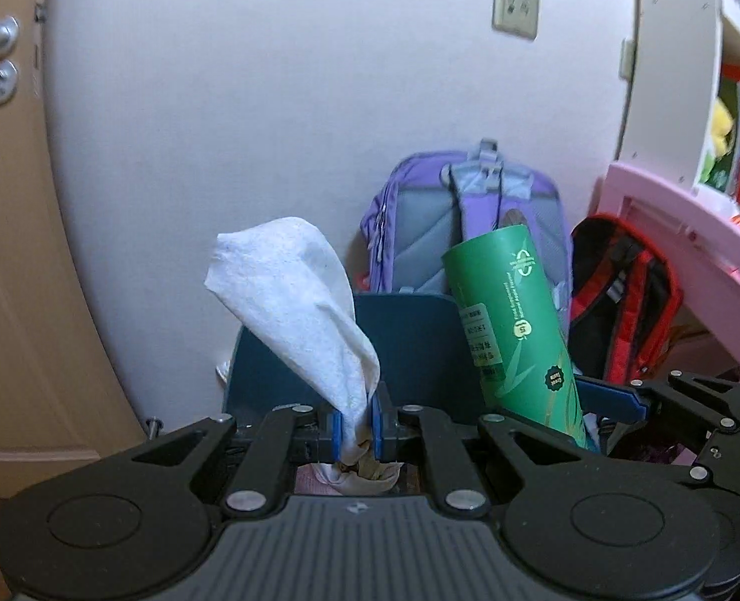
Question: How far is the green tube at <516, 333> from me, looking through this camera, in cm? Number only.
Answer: 16.1

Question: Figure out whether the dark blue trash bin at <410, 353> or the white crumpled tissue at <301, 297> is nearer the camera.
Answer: white crumpled tissue

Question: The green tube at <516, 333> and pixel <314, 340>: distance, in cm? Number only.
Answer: 9.7

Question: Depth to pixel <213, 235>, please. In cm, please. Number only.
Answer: 56.8

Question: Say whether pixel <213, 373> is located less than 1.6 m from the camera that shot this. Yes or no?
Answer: yes

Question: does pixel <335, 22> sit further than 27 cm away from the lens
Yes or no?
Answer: yes

